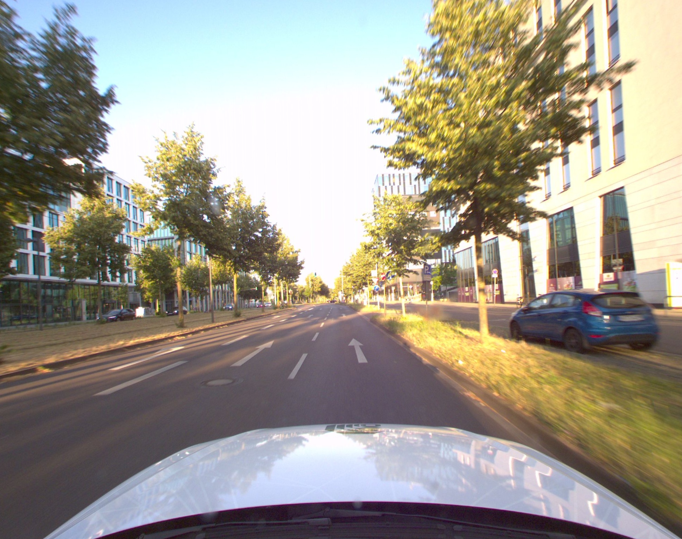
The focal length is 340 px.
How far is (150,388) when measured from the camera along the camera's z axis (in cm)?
603

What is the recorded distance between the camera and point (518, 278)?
1204 inches

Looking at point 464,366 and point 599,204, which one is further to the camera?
point 599,204

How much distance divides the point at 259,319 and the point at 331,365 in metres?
20.7

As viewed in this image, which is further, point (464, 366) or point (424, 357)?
point (424, 357)

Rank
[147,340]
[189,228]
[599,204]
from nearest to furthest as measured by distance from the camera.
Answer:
1. [147,340]
2. [189,228]
3. [599,204]

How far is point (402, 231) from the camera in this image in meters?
19.2

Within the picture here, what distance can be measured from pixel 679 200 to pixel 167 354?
74.9 ft

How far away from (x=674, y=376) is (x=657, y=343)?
3028 mm

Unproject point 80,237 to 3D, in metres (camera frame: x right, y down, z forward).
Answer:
(-20.20, -2.33, 27.00)

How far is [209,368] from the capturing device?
303 inches

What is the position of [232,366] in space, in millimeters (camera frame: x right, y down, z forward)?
(-2565, 2253, 7895)

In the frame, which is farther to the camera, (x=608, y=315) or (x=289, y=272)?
(x=289, y=272)

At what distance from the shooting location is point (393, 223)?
61.2ft

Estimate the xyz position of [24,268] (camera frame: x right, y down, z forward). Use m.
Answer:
(-44.21, 0.07, 48.60)

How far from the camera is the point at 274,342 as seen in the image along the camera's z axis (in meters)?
12.1

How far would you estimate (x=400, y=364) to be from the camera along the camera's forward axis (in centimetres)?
747

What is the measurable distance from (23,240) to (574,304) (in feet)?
99.3

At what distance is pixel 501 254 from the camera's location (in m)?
33.7

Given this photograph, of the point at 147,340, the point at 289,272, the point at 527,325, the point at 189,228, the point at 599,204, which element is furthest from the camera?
the point at 289,272

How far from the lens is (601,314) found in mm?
6966

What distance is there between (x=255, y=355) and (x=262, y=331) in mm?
7850

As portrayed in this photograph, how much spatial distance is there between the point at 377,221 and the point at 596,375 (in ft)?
45.1
